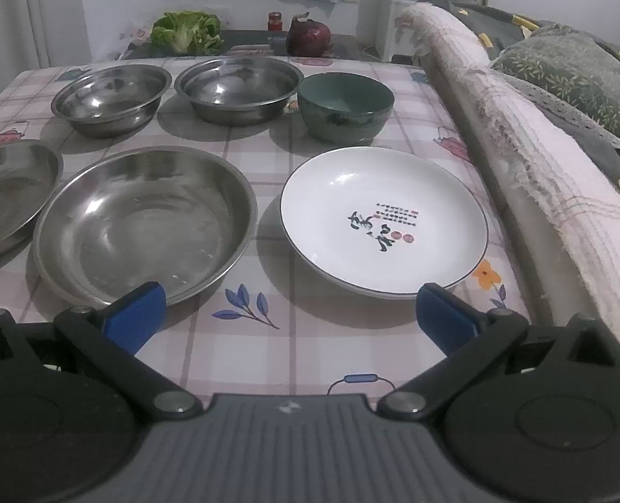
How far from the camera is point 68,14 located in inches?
53.18

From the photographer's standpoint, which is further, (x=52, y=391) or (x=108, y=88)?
(x=108, y=88)

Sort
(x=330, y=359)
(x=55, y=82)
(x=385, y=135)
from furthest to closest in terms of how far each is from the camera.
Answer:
(x=55, y=82)
(x=385, y=135)
(x=330, y=359)

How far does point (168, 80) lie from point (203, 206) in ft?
0.696

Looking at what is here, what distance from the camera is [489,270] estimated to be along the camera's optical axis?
0.336 metres

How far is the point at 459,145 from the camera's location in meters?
0.497

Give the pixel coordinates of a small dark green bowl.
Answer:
(345,105)

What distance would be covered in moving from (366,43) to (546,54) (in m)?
1.785

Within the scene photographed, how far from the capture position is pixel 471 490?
0.041m

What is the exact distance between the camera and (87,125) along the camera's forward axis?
15.93 inches

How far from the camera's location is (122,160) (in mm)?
356

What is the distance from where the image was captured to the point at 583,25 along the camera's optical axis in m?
1.756

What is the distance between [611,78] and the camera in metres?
0.502

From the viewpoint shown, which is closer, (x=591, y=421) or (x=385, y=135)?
(x=591, y=421)

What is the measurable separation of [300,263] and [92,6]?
1.917 meters

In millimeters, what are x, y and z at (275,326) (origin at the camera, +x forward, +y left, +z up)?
(286, 25, -56)

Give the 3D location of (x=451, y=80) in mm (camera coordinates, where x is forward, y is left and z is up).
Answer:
(594, -246, 284)

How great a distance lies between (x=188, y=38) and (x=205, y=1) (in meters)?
1.543
